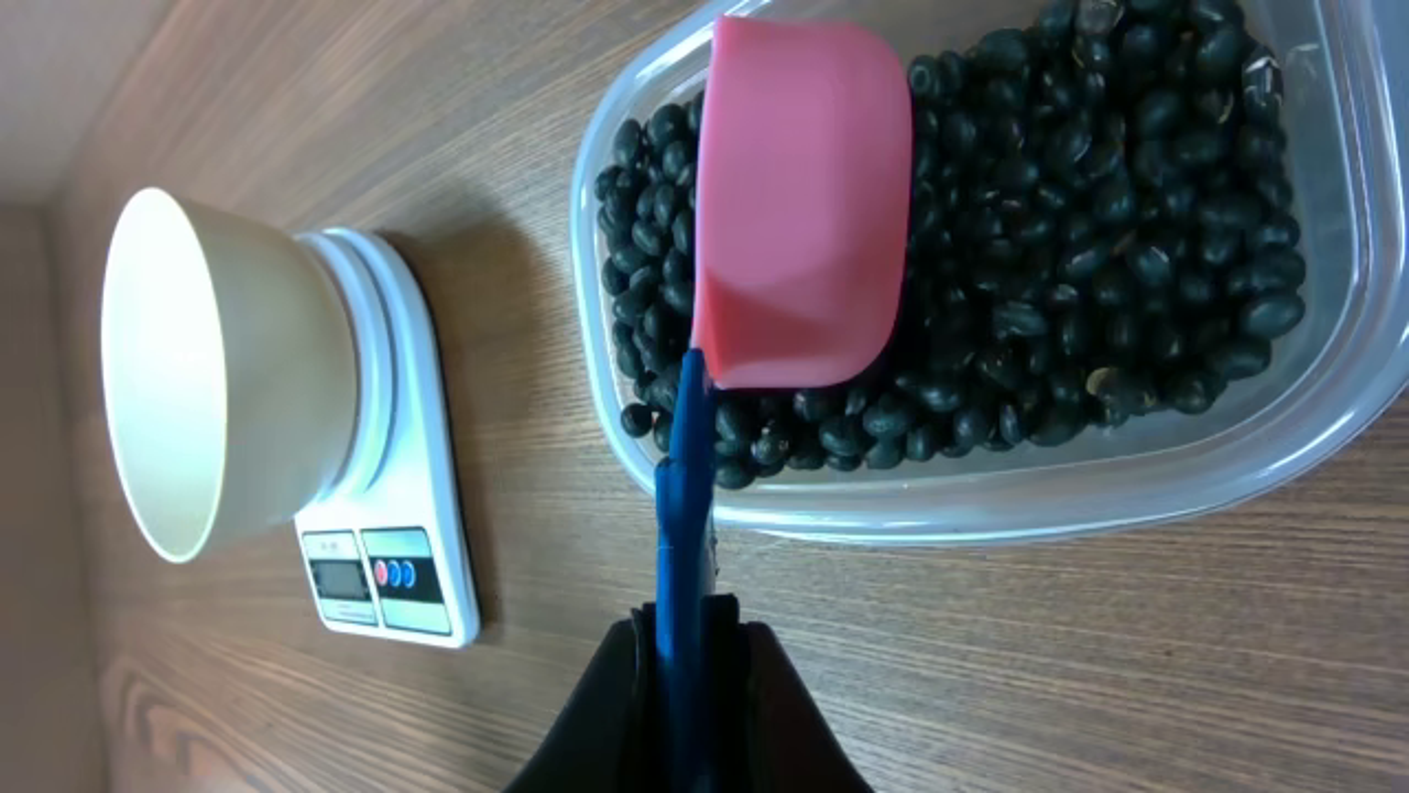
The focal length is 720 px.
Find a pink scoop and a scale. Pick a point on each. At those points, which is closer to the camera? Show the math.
Pink scoop: at (804, 133), depth ≈ 11.9 cm
Scale: at (379, 527), depth ≈ 36.2 cm
Compare the depths: 11.9 < 36.2
Closer to the camera: pink scoop
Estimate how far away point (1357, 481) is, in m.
0.151
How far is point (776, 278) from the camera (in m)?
0.123
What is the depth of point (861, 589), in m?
0.224
